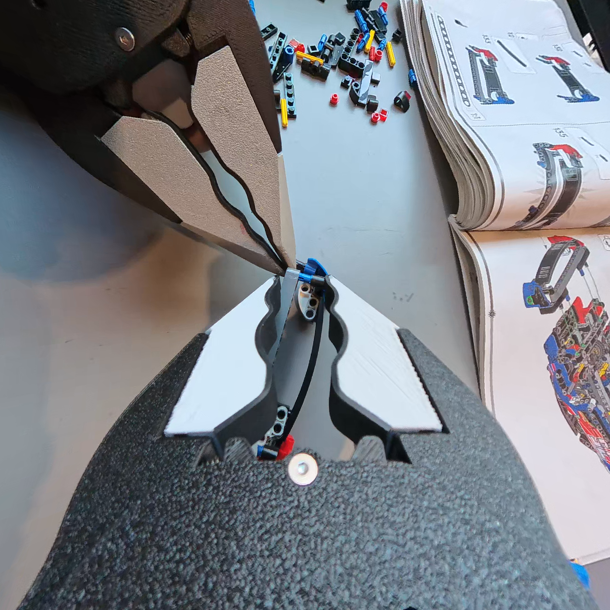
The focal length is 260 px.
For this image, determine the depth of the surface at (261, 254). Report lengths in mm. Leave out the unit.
139

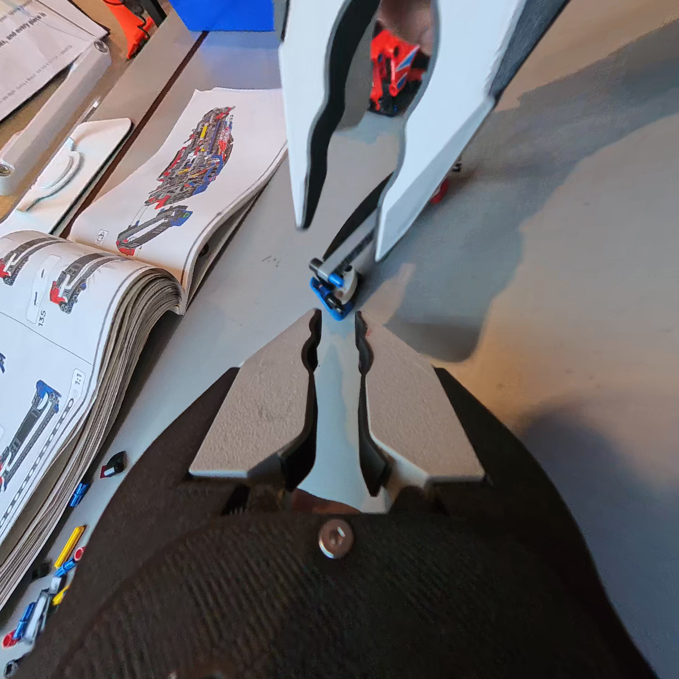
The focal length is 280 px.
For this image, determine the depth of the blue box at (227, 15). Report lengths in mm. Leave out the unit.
396

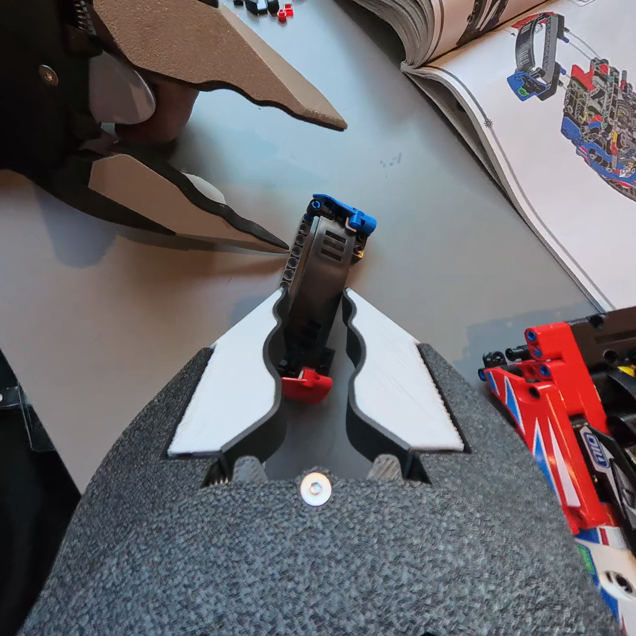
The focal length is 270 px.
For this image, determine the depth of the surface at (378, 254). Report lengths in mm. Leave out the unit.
178

